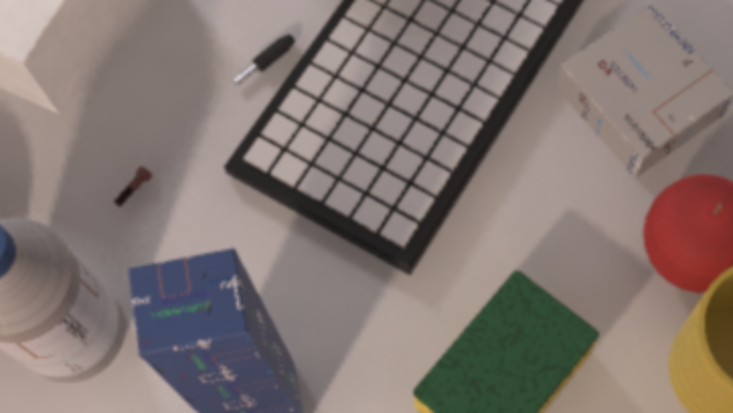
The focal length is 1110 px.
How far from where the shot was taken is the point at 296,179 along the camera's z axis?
2.195ft

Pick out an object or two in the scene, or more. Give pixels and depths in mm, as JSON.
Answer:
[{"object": "bottle", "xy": [31, 296], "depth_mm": 551}]

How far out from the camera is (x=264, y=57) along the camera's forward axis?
71.0 centimetres

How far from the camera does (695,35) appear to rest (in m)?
0.708

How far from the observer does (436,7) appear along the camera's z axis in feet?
2.323

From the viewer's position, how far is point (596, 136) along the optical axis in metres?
0.685

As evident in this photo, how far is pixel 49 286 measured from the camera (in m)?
0.556
